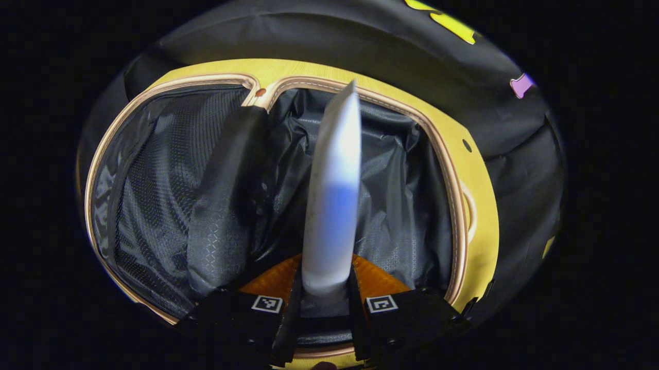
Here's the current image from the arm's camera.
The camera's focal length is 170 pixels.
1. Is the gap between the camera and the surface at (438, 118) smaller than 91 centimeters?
Yes.
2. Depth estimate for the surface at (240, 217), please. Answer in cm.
About 9 centimeters.
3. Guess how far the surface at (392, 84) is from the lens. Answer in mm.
About 345 millimeters.
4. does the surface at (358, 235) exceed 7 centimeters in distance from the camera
Yes.
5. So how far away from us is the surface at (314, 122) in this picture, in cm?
About 19 centimeters.
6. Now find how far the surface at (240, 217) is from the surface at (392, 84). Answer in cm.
About 49 centimeters.
